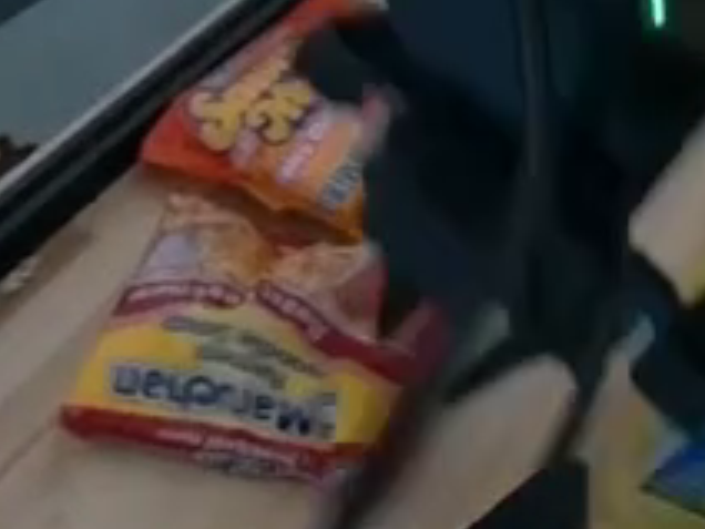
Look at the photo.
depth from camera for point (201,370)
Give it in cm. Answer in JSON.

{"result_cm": 43.3}

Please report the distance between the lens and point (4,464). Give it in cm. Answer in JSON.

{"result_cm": 43.3}

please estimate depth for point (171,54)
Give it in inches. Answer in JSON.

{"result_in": 22.4}

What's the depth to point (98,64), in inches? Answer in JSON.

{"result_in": 74.3}

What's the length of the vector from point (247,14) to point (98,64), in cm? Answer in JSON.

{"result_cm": 135.9}

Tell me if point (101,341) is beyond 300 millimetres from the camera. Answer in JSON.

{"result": true}

